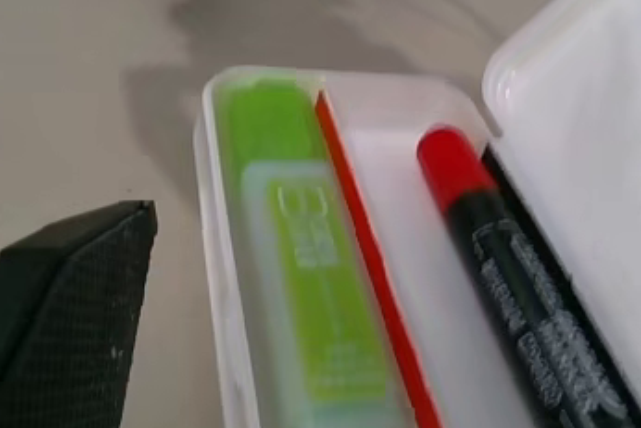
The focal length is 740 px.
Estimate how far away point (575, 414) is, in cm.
15.4
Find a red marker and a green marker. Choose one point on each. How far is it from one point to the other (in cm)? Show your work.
Red marker: pixel (551, 345), depth: about 16.5 cm
Green marker: pixel (338, 384), depth: about 14.9 cm
Offset in the image plane: about 4.8 cm
Depth offset = 16.5 - 14.9 = 1.6 cm
Straight-line distance = sqrt(offset in the image plane^2 + depth offset^2) = sqrt(4.8^2 + 1.6^2) = 5.1 cm
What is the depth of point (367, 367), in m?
0.15
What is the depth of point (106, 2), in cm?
27.4
